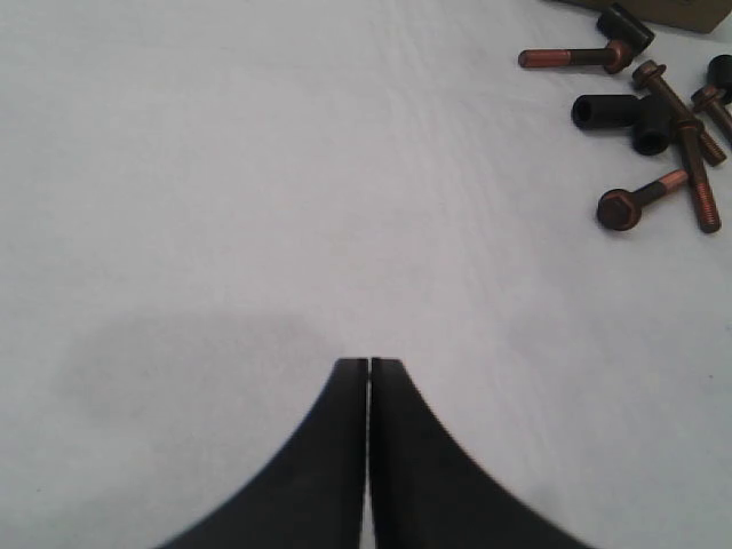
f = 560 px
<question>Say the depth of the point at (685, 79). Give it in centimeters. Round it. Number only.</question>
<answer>37</answer>
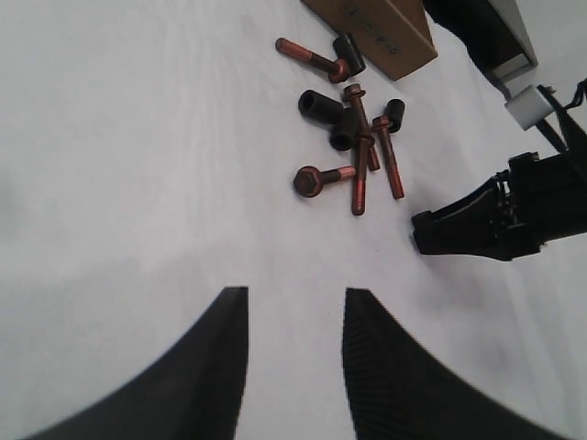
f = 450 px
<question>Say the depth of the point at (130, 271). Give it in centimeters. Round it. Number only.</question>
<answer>19</answer>
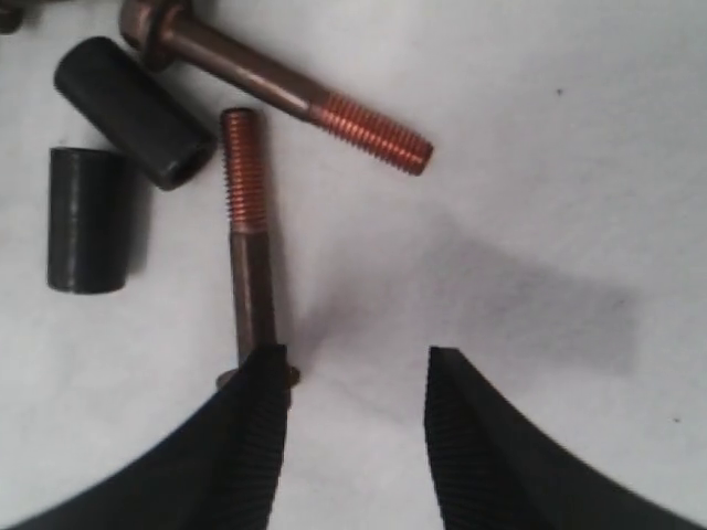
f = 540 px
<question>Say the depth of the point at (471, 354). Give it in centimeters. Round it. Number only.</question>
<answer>14</answer>
